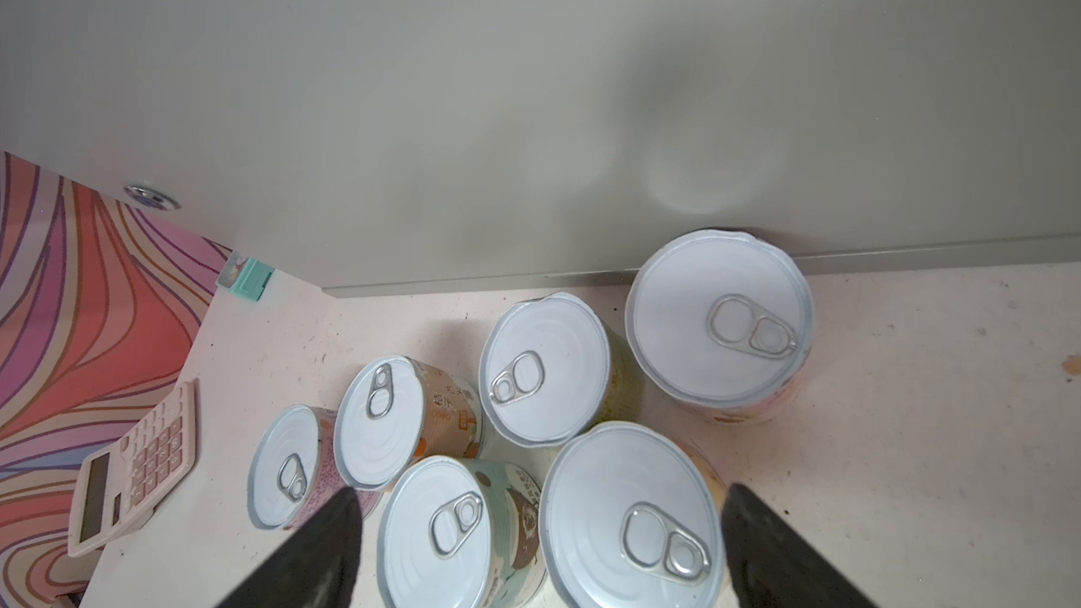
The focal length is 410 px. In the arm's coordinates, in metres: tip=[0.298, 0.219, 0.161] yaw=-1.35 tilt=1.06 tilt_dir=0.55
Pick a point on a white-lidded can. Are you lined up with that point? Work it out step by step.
White-lidded can: pixel (721, 311)
Where the gripper would land, going straight down: (640, 509)
Error right in the picture ≈ 0.045 m
Error up in the picture ≈ 0.070 m
Picture right, in the arm's axes = (cos(yaw), sin(yaw)) = (cos(-1.35), sin(-1.35)) = (0.219, -0.976)
Picture up, in the arm's axes = (-sin(yaw), cos(yaw)) = (0.976, 0.219)
Move = error right × picture right + error up × picture up = 0.045 × (0.219, -0.976) + 0.070 × (0.976, 0.219) = (0.078, -0.029) m
New position = tip + move = (0.298, 0.219) + (0.078, -0.029) = (0.376, 0.190) m
Distance to move = √(0.078² + (-0.029)²) = 0.083 m
Lined up (within 0.02 m)? 0.083 ≥ 0.02, so no
